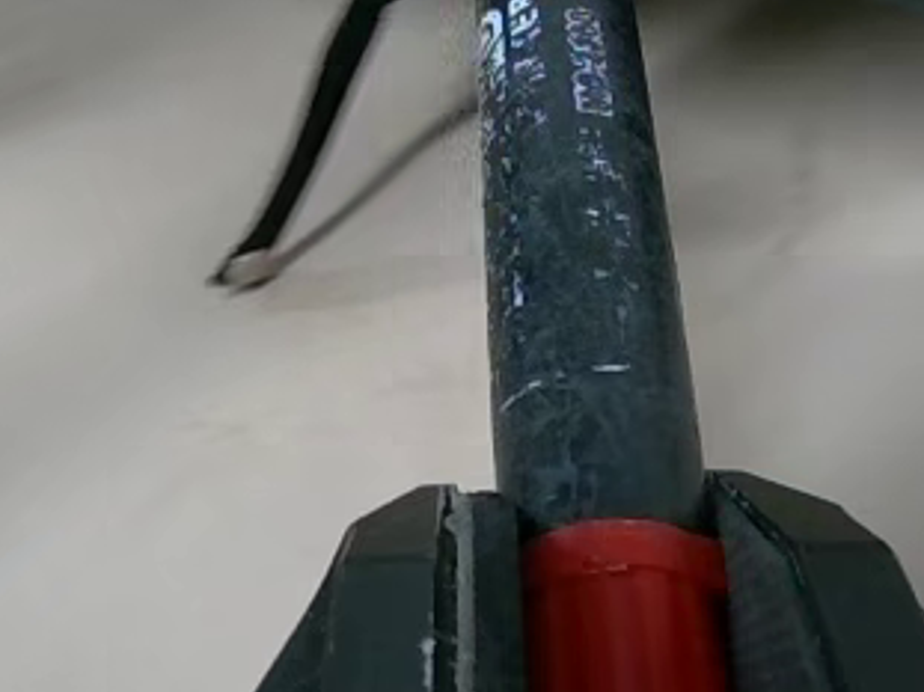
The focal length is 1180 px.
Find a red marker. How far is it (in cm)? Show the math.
Pixel: (583, 325)
Edges: (498, 464), (696, 445)
Apparent size = √((696 - 498)² + (464 - 445)²) = 199 px
Actual size ≈ 1.6 cm
Depth = focal length · actual size / apparent size = 1180 · 1.6 / 199 = 9.5 cm
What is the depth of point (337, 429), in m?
0.179
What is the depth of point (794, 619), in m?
0.070
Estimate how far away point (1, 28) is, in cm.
24.7
